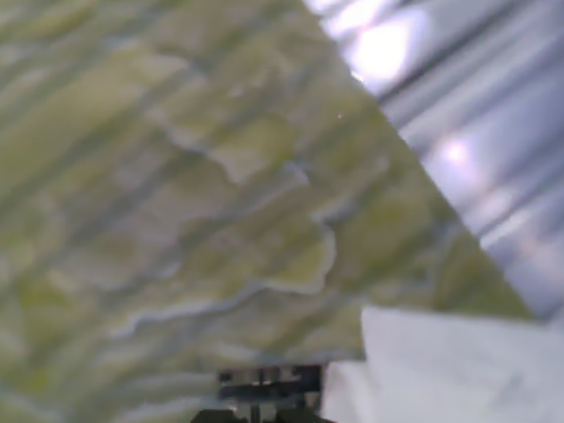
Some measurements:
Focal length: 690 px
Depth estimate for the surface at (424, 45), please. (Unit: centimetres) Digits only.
41.4

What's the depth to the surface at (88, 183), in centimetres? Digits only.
39.9

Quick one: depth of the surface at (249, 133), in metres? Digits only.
0.404

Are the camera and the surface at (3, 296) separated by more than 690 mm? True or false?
False.

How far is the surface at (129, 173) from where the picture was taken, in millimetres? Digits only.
400

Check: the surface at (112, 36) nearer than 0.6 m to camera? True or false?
True.

